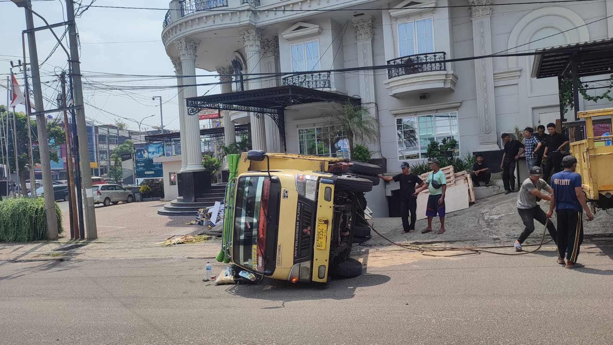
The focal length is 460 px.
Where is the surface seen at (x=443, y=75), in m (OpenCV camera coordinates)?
(5.11, -3.60, 16.95)

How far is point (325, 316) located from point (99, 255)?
9.22m

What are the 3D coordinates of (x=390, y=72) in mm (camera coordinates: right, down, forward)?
(3331, -3951, 17984)

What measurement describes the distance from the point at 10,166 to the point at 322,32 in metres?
37.1

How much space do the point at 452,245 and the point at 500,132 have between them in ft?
30.0

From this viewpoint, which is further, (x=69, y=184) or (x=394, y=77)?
(x=394, y=77)

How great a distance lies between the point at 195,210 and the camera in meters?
19.6

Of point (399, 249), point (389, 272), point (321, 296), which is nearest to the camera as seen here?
point (321, 296)

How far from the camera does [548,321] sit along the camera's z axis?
184 inches

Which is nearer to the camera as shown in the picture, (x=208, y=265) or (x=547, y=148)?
(x=208, y=265)

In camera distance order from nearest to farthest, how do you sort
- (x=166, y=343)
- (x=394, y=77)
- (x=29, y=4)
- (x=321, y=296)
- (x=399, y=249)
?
(x=166, y=343) < (x=321, y=296) < (x=399, y=249) < (x=29, y=4) < (x=394, y=77)

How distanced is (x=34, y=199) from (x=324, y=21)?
42.7 feet

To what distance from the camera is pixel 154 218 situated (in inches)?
789

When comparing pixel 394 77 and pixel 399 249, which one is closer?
pixel 399 249

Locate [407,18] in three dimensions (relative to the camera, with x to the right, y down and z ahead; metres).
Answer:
(3.94, -6.00, 17.75)

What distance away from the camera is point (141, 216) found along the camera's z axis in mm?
21391

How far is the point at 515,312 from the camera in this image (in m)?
5.02

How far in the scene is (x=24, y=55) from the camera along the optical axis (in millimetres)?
24516

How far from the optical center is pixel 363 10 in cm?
1880

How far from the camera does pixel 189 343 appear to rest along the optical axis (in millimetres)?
4816

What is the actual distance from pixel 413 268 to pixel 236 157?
3.80 meters

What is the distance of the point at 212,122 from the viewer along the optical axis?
6450cm

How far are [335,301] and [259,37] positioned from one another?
1651 cm
